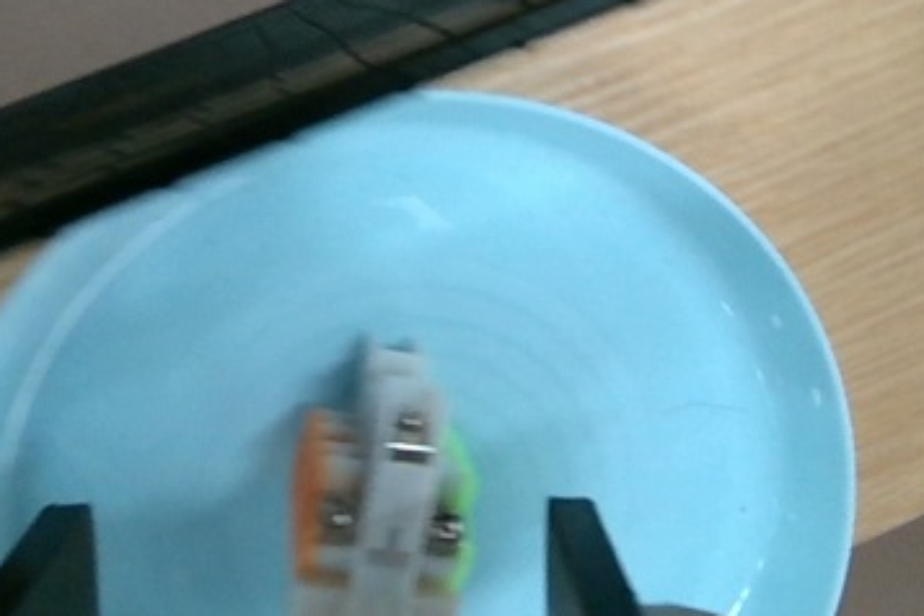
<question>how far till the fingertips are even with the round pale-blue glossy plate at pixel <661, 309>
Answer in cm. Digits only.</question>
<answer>4.2</answer>
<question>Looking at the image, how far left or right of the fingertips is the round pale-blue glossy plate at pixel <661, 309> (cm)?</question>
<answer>right 6.6</answer>
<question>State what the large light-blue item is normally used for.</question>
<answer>serving or holding food</answer>
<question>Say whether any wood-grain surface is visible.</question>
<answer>yes, it is</answer>
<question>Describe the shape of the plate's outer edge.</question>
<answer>round</answer>
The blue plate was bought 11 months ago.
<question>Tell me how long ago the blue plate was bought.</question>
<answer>11 months ago</answer>
